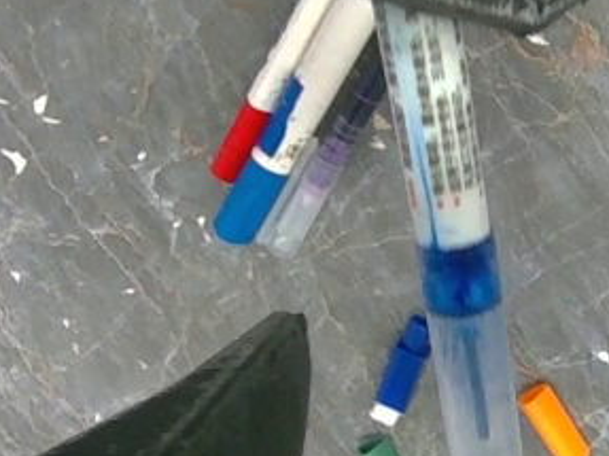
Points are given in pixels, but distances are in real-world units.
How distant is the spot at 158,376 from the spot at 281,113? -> 0.124 m.
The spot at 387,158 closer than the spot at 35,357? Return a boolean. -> True
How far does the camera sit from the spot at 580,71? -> 0.282 m.
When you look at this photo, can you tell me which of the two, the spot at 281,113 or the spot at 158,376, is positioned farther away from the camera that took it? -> The spot at 158,376.
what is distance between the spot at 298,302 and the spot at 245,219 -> 0.038 m.
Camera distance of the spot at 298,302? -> 0.342 m.
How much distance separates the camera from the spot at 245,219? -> 0.326 m.
